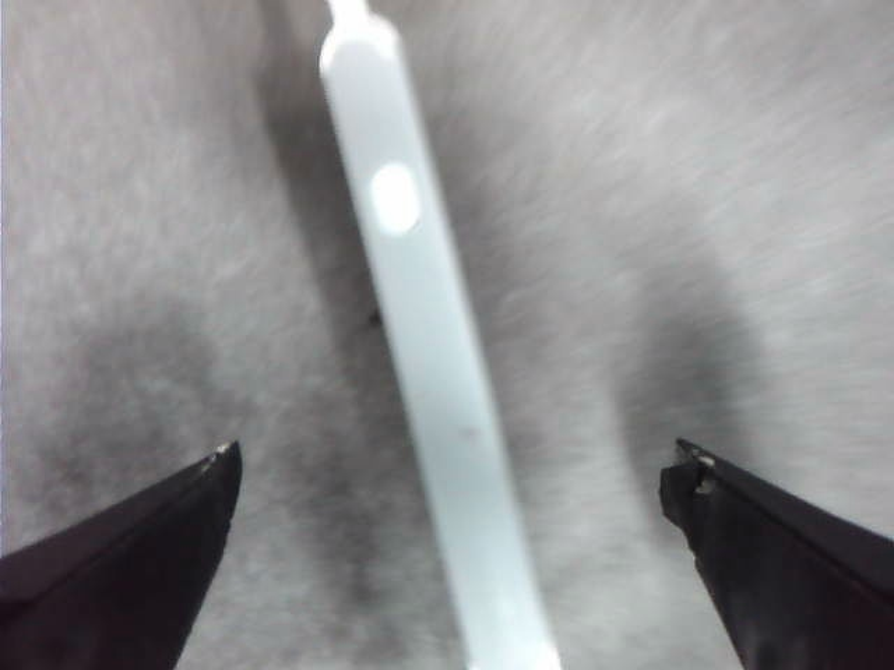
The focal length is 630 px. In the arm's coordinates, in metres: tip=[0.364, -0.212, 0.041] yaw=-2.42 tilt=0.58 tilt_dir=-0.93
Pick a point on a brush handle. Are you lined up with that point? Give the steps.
Brush handle: at (426, 363)
Going straight down, the gripper lands at: (452, 466)
Gap right in the picture ≈ -0.006 m
Gap up in the picture ≈ 0.025 m
Picture right, in the arm's axes = (cos(yaw), sin(yaw)) = (cos(-2.42), sin(-2.42)) = (-0.751, -0.661)
Picture up, in the arm's axes = (-sin(yaw), cos(yaw)) = (0.661, -0.751)
Move = gap right · picture right + gap up · picture up = -0.006 · (-0.751, -0.661) + 0.025 · (0.661, -0.751) = (0.021, -0.015) m
New position = tip + move = (0.364, -0.212) + (0.021, -0.015) = (0.385, -0.227) m
Distance to move = √(0.021² + (-0.015)²) = 0.026 m
Lined up (within 0.02 m)? 0.026 ≥ 0.02, so no
